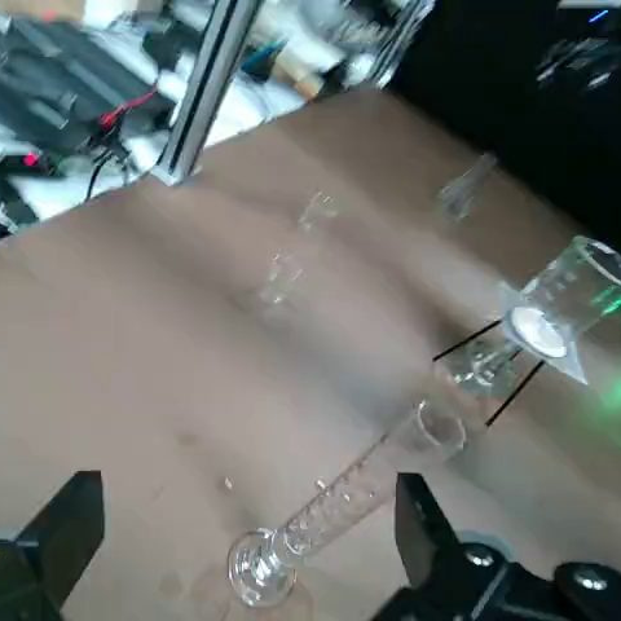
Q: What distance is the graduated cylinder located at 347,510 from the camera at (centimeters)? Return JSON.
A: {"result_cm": 31.6}
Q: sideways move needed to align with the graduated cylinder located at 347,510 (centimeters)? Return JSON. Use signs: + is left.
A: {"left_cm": -4.9}
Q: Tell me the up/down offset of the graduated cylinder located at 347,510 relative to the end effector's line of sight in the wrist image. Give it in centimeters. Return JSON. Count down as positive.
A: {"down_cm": 9.1}
